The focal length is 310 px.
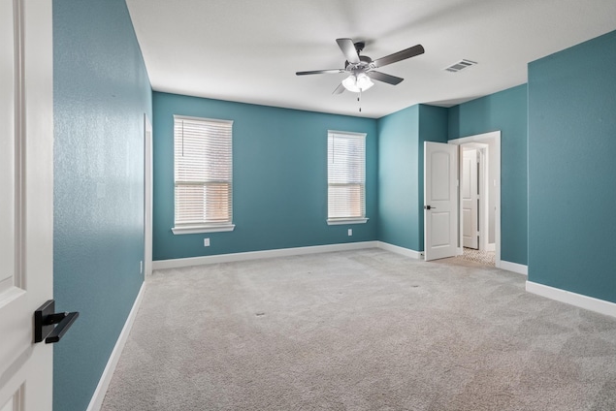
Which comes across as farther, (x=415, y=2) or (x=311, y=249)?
(x=311, y=249)

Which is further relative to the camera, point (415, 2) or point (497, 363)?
point (415, 2)

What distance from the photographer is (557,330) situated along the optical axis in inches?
104

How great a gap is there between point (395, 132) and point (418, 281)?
309 cm

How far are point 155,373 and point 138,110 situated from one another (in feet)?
8.16

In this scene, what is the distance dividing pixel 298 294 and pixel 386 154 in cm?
377

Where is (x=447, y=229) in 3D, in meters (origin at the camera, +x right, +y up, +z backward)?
(2.53, -0.43, -5.57)

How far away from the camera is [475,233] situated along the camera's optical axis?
6386mm

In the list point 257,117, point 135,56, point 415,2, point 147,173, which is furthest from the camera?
point 257,117

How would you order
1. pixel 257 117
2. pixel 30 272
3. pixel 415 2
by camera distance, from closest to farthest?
1. pixel 30 272
2. pixel 415 2
3. pixel 257 117

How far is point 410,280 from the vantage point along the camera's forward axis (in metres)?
4.12

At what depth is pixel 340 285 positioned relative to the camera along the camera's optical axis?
3.91 metres

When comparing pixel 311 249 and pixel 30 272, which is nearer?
pixel 30 272

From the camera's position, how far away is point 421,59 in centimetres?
354

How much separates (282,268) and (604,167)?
394 centimetres

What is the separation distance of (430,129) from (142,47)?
455cm

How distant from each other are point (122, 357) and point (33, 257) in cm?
198

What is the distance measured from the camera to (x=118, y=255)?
2240 mm

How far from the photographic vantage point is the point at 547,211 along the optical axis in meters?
3.44

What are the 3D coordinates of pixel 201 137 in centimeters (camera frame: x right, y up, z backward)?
(-173, 111, -500)

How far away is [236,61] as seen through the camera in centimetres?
358

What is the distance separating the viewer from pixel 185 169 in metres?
4.89

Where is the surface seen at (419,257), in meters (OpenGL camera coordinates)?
(1.96, -0.91, -5.41)
